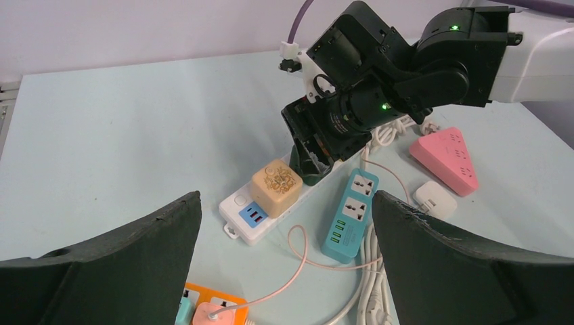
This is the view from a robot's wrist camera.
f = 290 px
Q: how far to the white strip from the fingertips
[centimeters] Tell me briefly.
A: 29.2 cm away.
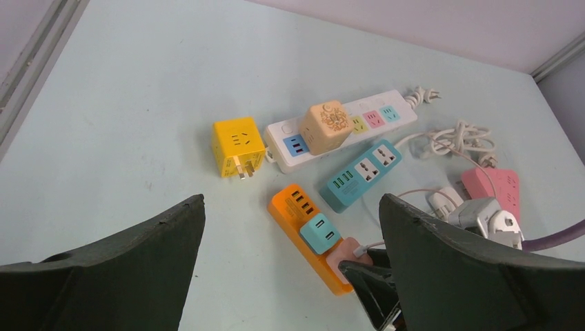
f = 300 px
Q: how far to the yellow cube adapter at 236,145 from the fingertips
[centimeters] Tell me briefly.
A: 26.1 cm away.
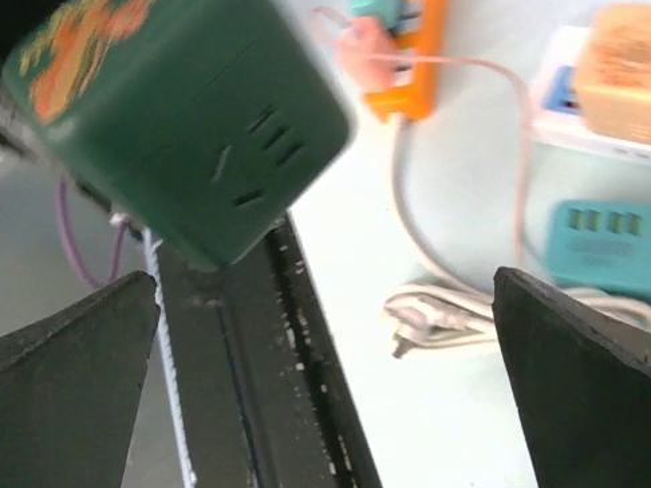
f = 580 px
Q: how far to the peach cube from the fingertips
[centimeters] Tell me briefly.
A: 23.4 cm away.
